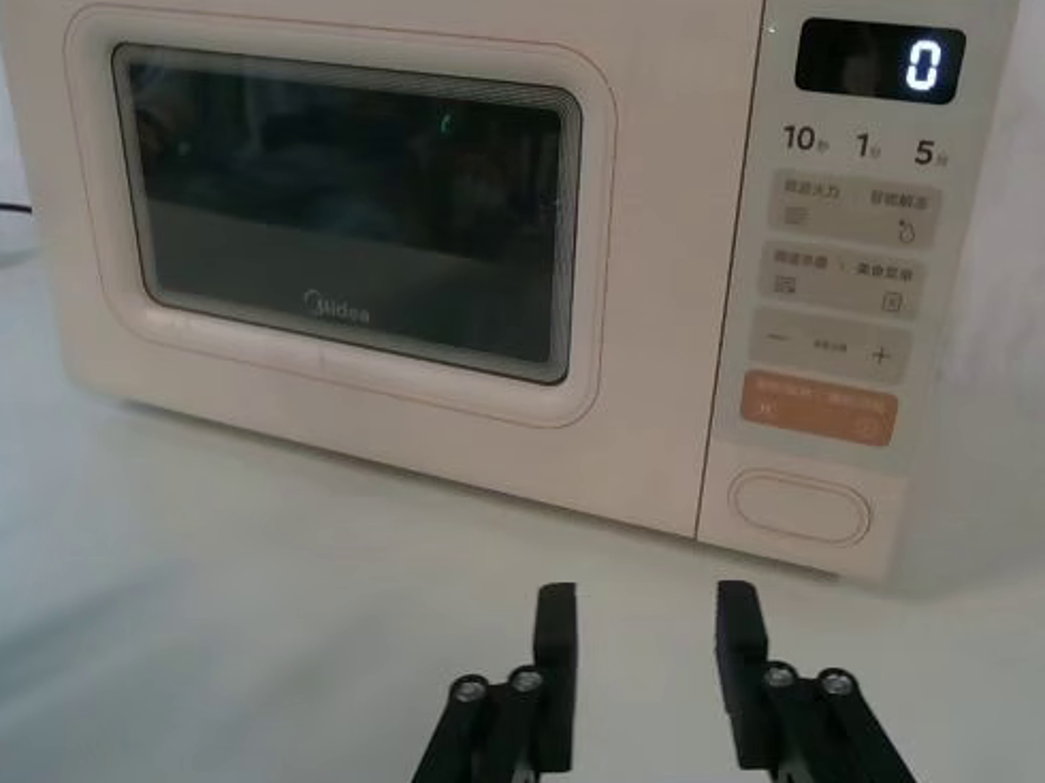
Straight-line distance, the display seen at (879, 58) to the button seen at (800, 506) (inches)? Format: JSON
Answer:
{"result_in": 6.9}
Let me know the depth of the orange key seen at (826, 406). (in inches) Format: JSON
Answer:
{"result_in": 12.7}
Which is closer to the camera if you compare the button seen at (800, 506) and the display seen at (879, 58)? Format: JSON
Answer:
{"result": "display"}
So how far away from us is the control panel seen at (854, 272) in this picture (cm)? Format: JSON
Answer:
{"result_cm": 30.2}
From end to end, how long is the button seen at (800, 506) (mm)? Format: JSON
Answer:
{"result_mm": 56}
